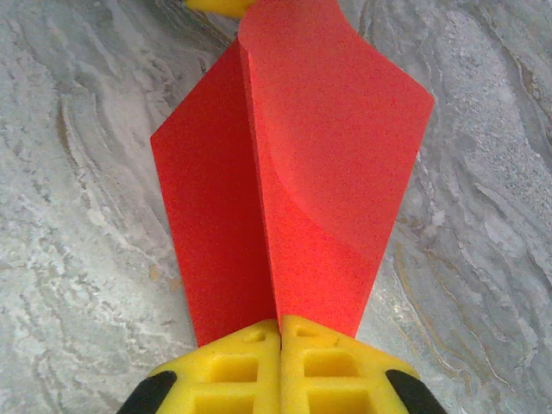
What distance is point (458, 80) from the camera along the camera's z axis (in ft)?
0.62

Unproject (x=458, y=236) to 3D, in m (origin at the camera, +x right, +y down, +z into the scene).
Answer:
(0.081, 0.013, 0.149)

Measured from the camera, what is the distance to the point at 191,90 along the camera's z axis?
0.12 metres

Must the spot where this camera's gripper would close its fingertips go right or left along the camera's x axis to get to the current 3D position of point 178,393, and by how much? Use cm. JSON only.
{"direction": "left", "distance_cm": 1.8}

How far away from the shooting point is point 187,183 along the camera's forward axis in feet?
0.36

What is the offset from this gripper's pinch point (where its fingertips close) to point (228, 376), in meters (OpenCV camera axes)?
(-0.012, 0.001, -0.020)

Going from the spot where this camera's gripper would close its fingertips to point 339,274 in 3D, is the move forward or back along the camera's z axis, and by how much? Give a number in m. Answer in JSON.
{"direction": "forward", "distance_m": 0.024}

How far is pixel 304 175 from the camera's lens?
0.12 metres

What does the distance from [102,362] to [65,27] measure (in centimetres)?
12.0

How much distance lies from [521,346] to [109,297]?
159 millimetres

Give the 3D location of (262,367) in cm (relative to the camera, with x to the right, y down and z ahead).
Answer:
(-0.3, 3.1, 6.6)

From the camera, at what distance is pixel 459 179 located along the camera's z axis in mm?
161

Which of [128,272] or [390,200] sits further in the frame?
[390,200]

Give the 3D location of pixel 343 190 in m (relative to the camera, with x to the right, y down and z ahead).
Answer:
(0.025, -0.007, 0.129)

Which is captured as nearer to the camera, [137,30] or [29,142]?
[29,142]

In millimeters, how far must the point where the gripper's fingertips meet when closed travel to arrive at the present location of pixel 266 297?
12

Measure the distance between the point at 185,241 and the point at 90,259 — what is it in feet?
0.09

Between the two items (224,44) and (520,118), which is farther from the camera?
(520,118)

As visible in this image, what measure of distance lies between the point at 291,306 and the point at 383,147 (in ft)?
0.27

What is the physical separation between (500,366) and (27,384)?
161 millimetres

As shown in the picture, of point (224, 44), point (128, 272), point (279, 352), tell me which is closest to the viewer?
point (279, 352)

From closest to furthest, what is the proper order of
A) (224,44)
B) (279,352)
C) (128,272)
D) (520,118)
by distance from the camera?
(279,352)
(128,272)
(224,44)
(520,118)

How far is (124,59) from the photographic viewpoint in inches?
5.06

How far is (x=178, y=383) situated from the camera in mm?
61

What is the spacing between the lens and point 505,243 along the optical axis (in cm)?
15.6

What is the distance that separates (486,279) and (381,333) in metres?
0.06

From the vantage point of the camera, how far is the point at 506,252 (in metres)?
0.15
